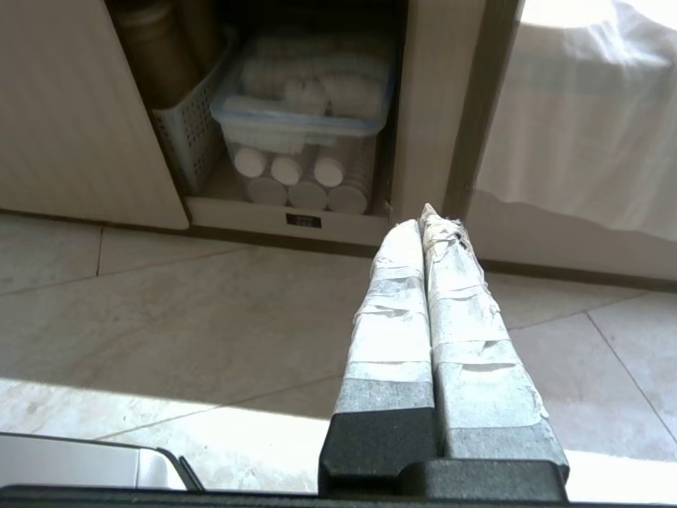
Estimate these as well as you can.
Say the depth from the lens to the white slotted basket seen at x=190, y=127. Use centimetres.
89.3 centimetres
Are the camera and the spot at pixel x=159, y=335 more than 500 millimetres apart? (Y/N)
Y
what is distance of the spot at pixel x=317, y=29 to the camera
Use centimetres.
100.1 centimetres
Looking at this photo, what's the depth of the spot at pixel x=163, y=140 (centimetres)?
81.5 centimetres
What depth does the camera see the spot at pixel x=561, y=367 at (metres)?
0.777 metres
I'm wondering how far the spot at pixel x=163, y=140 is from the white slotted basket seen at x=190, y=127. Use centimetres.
9.2 centimetres
